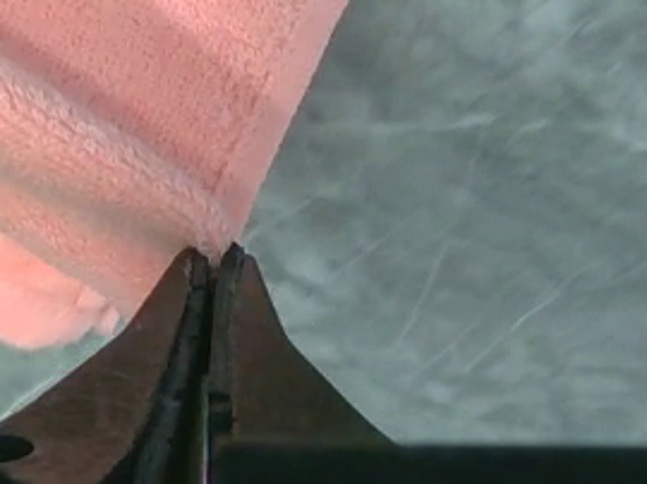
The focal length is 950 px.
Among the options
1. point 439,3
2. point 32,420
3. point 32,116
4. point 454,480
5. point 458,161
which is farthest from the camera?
point 458,161

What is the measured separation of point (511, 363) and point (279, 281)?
0.246ft

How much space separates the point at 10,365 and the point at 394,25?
5.05 inches

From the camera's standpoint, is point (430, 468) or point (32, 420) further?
point (32, 420)

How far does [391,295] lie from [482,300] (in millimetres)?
26

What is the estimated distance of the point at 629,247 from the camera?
0.27m

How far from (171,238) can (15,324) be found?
0.09m

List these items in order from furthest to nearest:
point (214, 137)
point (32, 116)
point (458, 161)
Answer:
point (458, 161) > point (214, 137) > point (32, 116)

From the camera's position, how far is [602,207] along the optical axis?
259mm

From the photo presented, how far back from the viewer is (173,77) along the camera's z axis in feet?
0.65

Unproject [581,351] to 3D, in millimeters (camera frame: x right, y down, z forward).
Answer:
(73, 31, 280)

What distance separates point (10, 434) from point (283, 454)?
0.167 feet

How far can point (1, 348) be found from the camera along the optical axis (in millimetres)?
236

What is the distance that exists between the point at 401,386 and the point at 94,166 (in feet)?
0.49

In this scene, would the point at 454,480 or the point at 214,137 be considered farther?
the point at 214,137

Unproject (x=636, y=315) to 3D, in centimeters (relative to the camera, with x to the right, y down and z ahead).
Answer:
(8.9, 2.0, 27.8)

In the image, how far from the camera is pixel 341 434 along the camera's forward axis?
8.1 centimetres

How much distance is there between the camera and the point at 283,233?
9.44 inches

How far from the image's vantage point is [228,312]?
0.375 ft

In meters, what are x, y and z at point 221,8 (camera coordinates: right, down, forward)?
(-0.022, -0.051, 0.200)

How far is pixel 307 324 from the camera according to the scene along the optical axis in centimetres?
25.4

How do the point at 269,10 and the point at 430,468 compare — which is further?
the point at 269,10

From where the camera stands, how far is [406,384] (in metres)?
0.27
